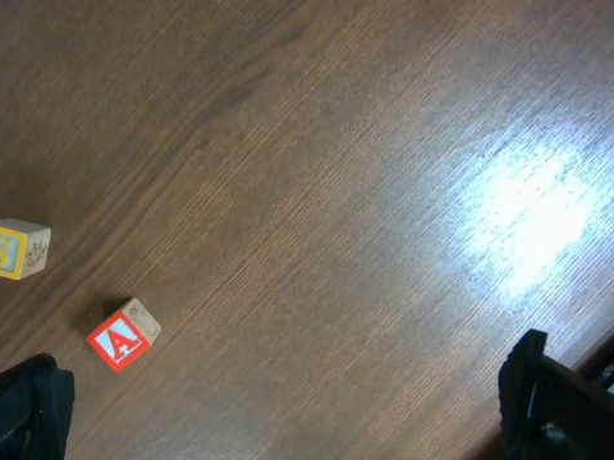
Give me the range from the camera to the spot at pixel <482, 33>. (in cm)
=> Roughly 28.8 cm from the viewpoint.
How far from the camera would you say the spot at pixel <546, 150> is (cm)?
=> I'd estimate 30.4 cm.
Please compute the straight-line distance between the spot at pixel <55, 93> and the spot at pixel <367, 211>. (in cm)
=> Approximately 22.4 cm.
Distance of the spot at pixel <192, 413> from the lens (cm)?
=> The depth is 29.5 cm.
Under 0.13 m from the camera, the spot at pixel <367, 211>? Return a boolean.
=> false
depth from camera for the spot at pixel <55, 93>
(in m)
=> 0.257 m, roughly.
